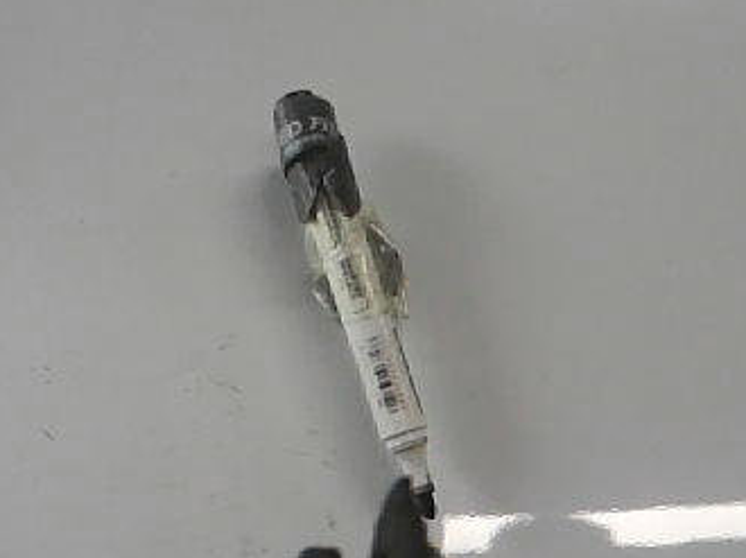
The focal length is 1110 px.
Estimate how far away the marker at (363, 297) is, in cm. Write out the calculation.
True span ≈ 13.0 cm
Edge pixels: (308, 92), (419, 504)
Span in the image = √((419 − 308)² + (504 − 92)²) = 427 px
Distance = focal length × true span / span in the image = 1110 × 13.0 / 427 = 33.8 cm
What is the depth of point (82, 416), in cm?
35.0
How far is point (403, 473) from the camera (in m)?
0.329
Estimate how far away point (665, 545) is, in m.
0.343
